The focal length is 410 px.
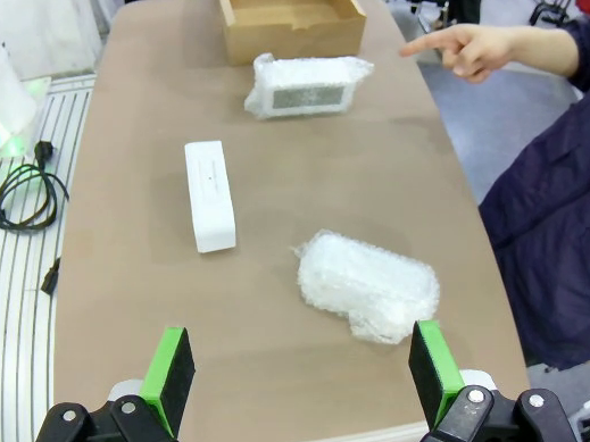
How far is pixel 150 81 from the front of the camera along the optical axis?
66.0 cm

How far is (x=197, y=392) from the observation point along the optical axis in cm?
43.0

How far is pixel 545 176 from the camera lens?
539mm

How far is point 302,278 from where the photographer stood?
451 millimetres

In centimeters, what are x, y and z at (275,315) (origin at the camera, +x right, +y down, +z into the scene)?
(-2.3, 11.2, 48.3)

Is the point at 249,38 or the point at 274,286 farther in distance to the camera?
the point at 249,38

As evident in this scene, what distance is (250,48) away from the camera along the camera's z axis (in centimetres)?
66.2

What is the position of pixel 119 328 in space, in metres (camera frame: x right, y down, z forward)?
(-0.210, 0.130, 0.457)

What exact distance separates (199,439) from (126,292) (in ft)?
0.65

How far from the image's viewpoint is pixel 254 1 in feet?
2.53

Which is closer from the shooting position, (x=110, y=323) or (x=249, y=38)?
(x=110, y=323)

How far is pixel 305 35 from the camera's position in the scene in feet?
2.17

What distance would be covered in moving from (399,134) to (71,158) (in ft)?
2.01

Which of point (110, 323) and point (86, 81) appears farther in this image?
point (86, 81)

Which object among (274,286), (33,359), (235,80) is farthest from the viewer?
(235,80)

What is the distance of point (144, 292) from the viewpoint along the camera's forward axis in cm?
48.3

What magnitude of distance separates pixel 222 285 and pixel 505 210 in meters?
0.46

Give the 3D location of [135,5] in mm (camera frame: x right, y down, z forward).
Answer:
(-349, -474, 779)

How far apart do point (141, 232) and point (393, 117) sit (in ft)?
1.41

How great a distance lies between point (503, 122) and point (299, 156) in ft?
5.99

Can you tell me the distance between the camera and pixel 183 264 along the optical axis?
0.51m

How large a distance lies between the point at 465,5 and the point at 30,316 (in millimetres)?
2547

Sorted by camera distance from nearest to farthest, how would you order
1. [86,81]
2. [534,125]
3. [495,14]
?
[86,81], [534,125], [495,14]
